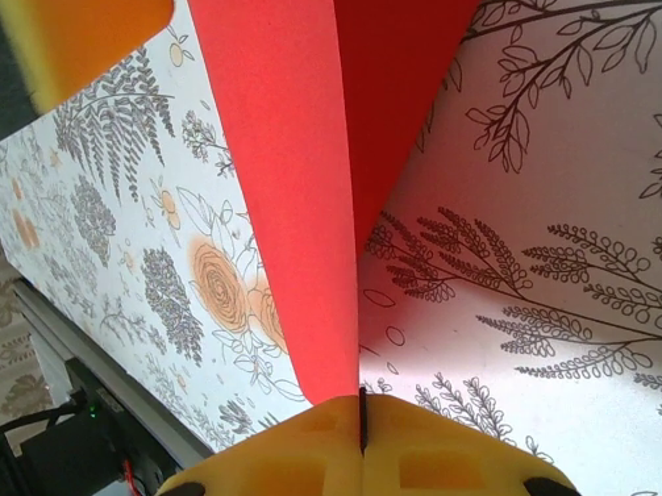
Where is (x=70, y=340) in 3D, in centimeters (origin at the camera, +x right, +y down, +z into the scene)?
(-24.7, 8.7, 50.3)

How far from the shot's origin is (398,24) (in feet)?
0.296

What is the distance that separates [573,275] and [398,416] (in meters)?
0.044

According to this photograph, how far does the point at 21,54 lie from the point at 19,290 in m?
0.636

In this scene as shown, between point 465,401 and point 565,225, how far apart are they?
0.187 ft

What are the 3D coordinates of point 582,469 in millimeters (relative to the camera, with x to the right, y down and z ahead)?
(54, 48, 110)

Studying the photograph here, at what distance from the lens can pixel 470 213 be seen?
108 mm

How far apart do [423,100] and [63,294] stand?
0.427m

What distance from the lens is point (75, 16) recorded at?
0.312ft

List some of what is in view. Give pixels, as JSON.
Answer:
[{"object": "sheet", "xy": [287, 173]}]

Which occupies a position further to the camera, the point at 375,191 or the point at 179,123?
the point at 179,123

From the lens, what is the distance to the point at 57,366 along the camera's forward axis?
57.8 cm

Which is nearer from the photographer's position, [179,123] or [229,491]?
[229,491]

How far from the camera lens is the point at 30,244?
0.478 metres

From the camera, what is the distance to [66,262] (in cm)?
39.7

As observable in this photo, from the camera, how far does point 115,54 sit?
10.4 cm

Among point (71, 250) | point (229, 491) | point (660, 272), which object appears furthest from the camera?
point (71, 250)

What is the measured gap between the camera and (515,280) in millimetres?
106
